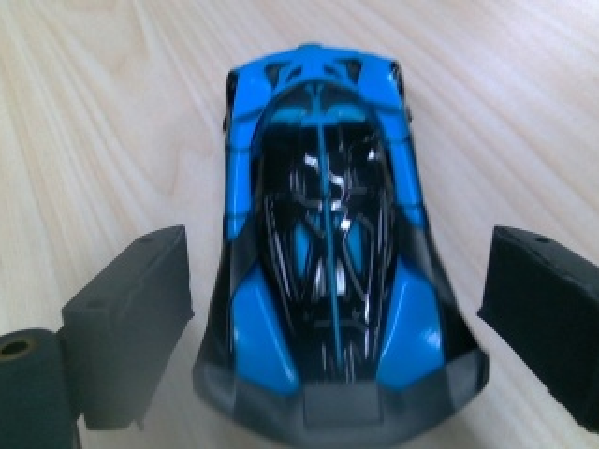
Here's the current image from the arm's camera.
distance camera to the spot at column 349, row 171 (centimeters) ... 11.7
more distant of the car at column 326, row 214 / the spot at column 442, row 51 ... spot at column 442, row 51
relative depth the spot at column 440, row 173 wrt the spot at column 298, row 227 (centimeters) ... 4.4
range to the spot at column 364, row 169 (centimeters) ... 11.9
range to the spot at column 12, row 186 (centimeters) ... 16.5
